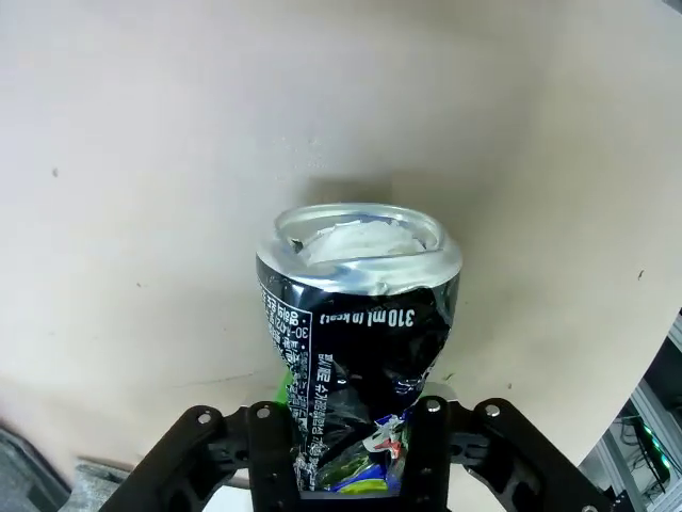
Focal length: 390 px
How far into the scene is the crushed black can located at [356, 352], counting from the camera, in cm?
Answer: 9.0 cm
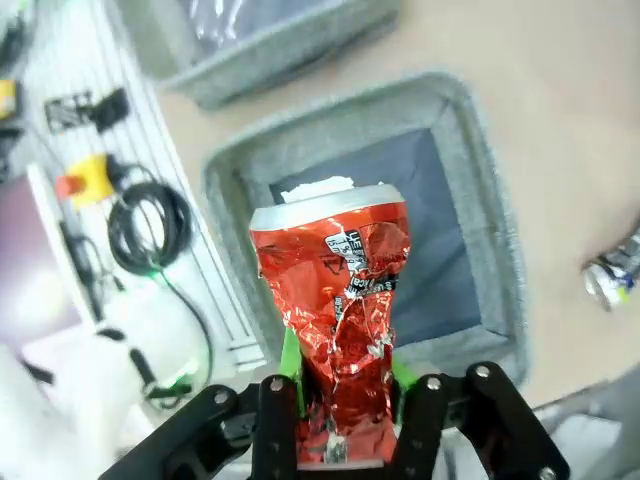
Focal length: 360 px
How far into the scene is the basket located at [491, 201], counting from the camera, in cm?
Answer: 26.8 cm
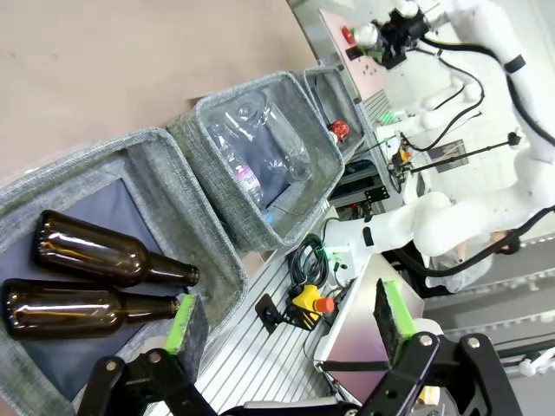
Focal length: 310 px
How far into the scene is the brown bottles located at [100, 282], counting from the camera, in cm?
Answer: 26.3 cm
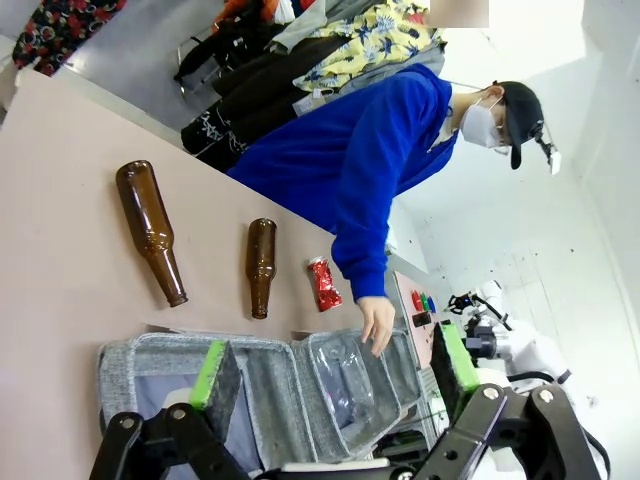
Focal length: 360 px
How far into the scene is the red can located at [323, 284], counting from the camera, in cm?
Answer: 84.0 cm
